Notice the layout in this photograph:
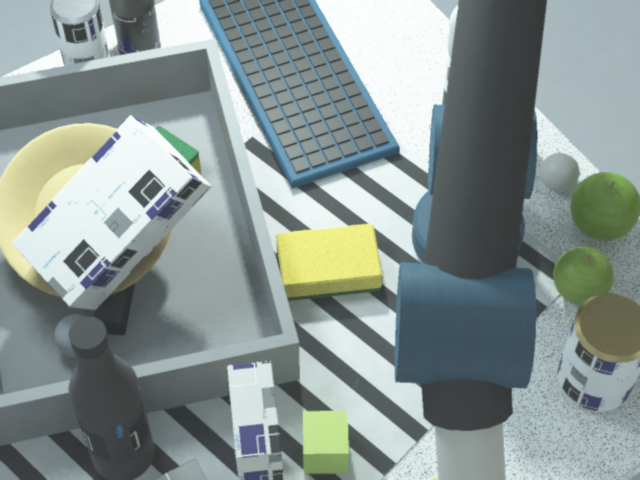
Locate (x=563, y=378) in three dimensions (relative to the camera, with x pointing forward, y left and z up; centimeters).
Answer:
(124.3, -23.7, -13.5)

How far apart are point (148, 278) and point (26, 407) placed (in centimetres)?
21.1

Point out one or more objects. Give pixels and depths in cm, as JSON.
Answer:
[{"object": "keyboard", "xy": [300, 86], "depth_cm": 145.9}, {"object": "box", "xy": [111, 215], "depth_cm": 121.5}]

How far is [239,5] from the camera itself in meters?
1.531

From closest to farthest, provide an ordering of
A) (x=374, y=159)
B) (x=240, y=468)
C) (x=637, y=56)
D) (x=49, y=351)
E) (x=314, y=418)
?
(x=240, y=468)
(x=314, y=418)
(x=49, y=351)
(x=374, y=159)
(x=637, y=56)

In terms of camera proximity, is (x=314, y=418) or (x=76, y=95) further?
(x=76, y=95)

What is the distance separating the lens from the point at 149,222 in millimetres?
1207

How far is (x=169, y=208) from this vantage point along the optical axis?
1.219 metres

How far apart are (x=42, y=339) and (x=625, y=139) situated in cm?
139.6

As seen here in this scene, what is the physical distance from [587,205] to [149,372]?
0.482m

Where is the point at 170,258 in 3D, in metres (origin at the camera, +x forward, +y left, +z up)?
(1.345, 0.158, -0.020)

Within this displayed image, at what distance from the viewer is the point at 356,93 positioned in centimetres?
145.4

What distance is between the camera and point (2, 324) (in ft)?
4.264

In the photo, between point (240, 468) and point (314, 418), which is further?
point (314, 418)

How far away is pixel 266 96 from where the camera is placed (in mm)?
1454

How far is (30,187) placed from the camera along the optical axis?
131.1cm

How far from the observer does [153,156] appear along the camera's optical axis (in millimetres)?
1212

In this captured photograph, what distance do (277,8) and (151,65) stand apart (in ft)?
0.641
